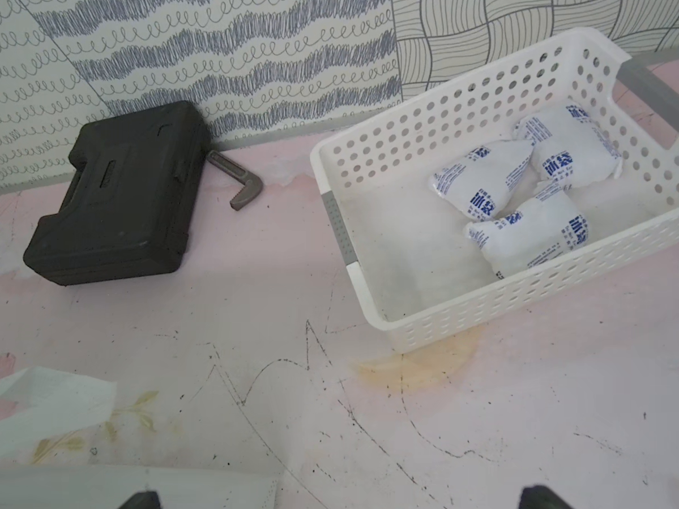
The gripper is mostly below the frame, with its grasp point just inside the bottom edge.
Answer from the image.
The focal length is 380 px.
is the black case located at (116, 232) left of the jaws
yep
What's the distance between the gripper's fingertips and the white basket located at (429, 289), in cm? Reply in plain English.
About 30.3 cm straight-line.
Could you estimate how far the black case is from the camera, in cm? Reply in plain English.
About 43.8 cm from the camera.
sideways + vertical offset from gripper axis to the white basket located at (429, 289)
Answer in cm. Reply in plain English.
You'd move 9.0 cm right and 7.9 cm down.
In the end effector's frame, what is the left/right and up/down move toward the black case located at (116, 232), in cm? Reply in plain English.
You'd move 25.6 cm left and 5.1 cm down.
